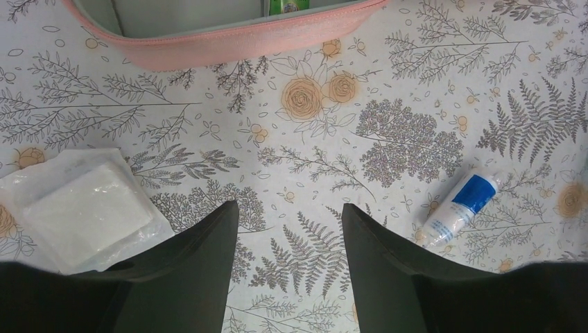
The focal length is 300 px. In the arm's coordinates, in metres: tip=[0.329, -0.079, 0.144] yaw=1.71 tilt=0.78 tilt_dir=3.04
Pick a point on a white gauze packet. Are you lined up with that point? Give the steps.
White gauze packet: at (74, 198)
Spot straight below the gripper: (260, 172)
Offset right in the image ≈ -0.151 m
Offset up in the image ≈ -0.015 m
Image right, in the arm's axes = (cos(yaw), sin(yaw)) = (cos(1.71), sin(1.71)) = (-0.139, 0.990)
Image up, in the arm's axes = (-sin(yaw), cos(yaw)) = (-0.990, -0.139)
Move = offset right · image right + offset up · image up = -0.151 · (-0.139, 0.990) + (-0.015) · (-0.990, -0.139) = (0.036, -0.147) m
Goal = tip + move = (0.329, -0.079) + (0.036, -0.147) = (0.365, -0.226) m
Distance to move = √(0.036² + (-0.147)²) = 0.151 m
Lined up (within 0.02 m)? 0.151 ≥ 0.02, so no
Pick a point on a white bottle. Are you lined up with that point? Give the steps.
White bottle: at (476, 187)
Spot straight below the gripper: (260, 172)
Offset right in the image ≈ 0.219 m
Offset up in the image ≈ -0.019 m
Image right, in the arm's axes = (cos(yaw), sin(yaw)) = (cos(1.71), sin(1.71)) = (-0.139, 0.990)
Image up, in the arm's axes = (-sin(yaw), cos(yaw)) = (-0.990, -0.139)
Move = offset right · image right + offset up · image up = 0.219 · (-0.139, 0.990) + (-0.019) · (-0.990, -0.139) = (-0.012, 0.219) m
Goal = tip + move = (0.329, -0.079) + (-0.012, 0.219) = (0.317, 0.140) m
Distance to move = √((-0.012)² + 0.219²) = 0.219 m
Lined up (within 0.02 m)? 0.219 ≥ 0.02, so no
